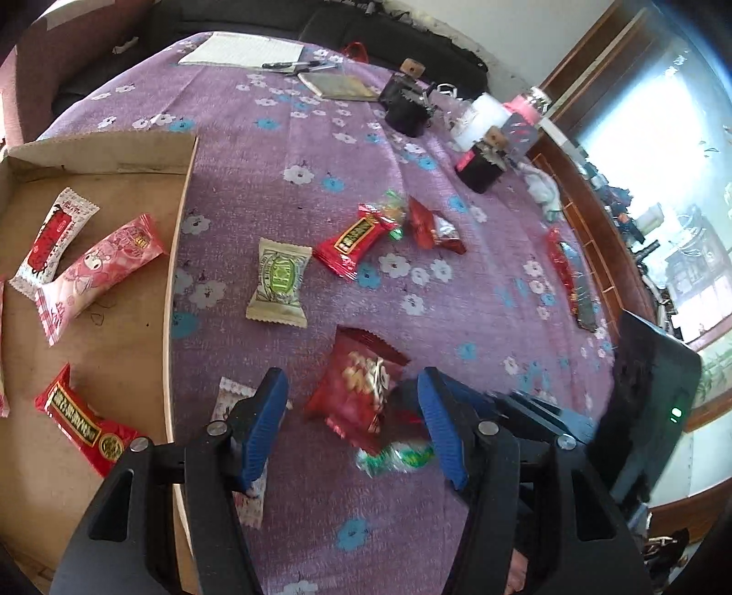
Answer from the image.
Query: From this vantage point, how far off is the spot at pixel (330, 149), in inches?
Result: 10.0 in
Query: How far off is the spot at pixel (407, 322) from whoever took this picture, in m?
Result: 0.203 m
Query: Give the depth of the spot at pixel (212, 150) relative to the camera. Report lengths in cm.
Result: 19.8 cm
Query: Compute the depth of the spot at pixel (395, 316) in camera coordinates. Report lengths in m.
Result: 0.201 m
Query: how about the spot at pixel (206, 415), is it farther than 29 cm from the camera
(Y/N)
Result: N
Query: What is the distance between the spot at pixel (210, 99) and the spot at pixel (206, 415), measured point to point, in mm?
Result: 318 mm
